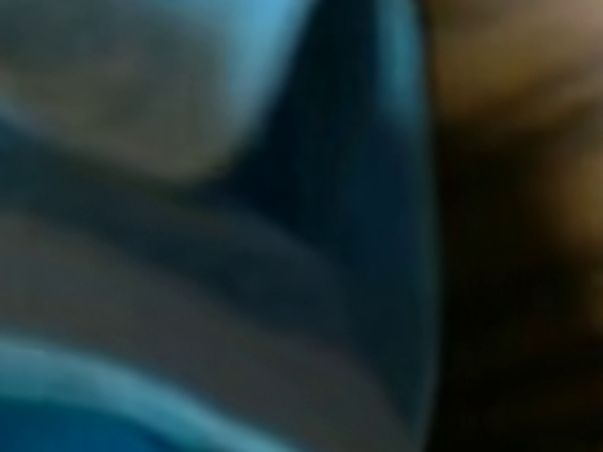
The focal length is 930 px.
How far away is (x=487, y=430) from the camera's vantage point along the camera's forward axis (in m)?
0.062

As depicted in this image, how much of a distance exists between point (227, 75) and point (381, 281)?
16 millimetres

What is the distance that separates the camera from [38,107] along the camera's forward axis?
0.200ft

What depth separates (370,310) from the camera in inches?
2.40

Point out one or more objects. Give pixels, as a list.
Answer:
- folded blue fabric (27, 373)

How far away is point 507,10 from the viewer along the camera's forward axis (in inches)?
1.88

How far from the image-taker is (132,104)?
0.061 m

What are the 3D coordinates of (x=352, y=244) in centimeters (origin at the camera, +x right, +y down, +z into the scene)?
(0.3, 0.1, 6.0)

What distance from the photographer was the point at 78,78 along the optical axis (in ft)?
0.205

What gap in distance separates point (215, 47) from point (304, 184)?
1.0cm

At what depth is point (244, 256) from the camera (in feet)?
0.198

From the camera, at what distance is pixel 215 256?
2.37 inches

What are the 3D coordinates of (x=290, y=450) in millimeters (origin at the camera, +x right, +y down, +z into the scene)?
(-1, 14, 55)
